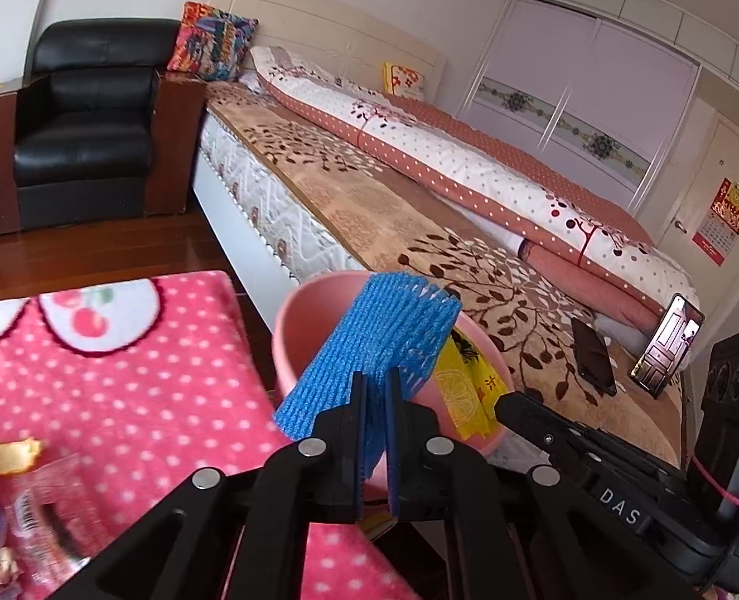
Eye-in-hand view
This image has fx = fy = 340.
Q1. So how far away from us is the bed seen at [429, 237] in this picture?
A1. 21.4 inches

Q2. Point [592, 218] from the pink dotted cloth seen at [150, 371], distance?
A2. 26.4 inches

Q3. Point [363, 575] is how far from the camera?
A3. 6.0 inches

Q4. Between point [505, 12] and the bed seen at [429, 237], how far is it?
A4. 122.3 inches

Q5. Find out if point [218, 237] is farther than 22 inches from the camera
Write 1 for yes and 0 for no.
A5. 1

